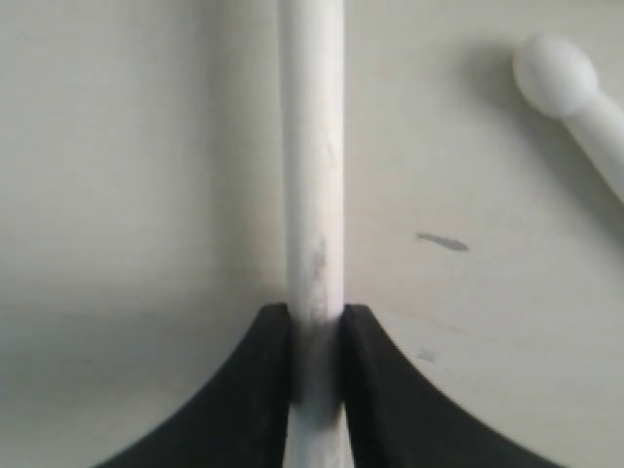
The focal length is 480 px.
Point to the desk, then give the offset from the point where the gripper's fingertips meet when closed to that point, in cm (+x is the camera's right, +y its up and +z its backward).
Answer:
(118, 146), offset (-5.3, 4.9, -1.0)

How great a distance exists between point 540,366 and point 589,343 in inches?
0.54

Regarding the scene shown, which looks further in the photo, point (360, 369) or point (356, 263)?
point (356, 263)

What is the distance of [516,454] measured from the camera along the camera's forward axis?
0.06 meters

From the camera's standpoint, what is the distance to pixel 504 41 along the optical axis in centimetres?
11.4

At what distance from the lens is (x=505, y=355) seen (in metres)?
0.13

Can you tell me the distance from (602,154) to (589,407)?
6.9 centimetres

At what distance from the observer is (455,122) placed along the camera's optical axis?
0.12m

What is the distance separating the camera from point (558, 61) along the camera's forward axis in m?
0.11

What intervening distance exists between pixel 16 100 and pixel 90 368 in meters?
0.08

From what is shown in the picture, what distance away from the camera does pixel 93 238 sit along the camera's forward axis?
0.14 metres

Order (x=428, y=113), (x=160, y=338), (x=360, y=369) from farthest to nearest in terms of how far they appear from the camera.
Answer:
1. (x=160, y=338)
2. (x=428, y=113)
3. (x=360, y=369)

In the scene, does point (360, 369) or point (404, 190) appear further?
point (404, 190)

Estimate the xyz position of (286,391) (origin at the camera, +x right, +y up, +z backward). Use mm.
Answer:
(-5, -39, -104)

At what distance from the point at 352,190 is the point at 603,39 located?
0.07 m

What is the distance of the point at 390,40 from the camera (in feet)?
0.38

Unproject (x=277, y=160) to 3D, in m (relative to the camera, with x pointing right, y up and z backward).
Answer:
(-0.009, 0.014, -0.126)

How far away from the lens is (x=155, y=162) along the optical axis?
0.424 feet
